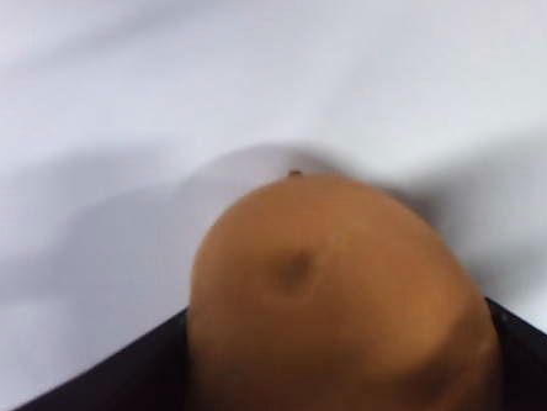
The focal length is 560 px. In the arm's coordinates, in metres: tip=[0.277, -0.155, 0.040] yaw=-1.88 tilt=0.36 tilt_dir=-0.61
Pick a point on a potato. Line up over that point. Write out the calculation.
Potato: pixel (339, 342)
Spot straight below the gripper: (341, 320)
Gap right in the image ≈ -0.005 m
Gap up in the image ≈ 0.006 m (as if seen from straight overhead; perspective puts the point's pixel below the landing spot)
Image right, in the arm's axes = (cos(yaw), sin(yaw)) = (cos(-1.88), sin(-1.88)) = (-0.304, -0.953)
Image up, in the arm's axes = (-sin(yaw), cos(yaw)) = (0.953, -0.304)
Move = gap right × image right + gap up × image up = -0.005 × (-0.304, -0.953) + 0.006 × (0.953, -0.304) = (0.007, 0.003) m
Goal = tip + move = (0.277, -0.155) + (0.007, 0.003) = (0.284, -0.152) m
Distance to move = √(0.007² + 0.003²) = 0.008 m
Lined up already (within 0.02 m)? 0.008 < 0.02, so yes
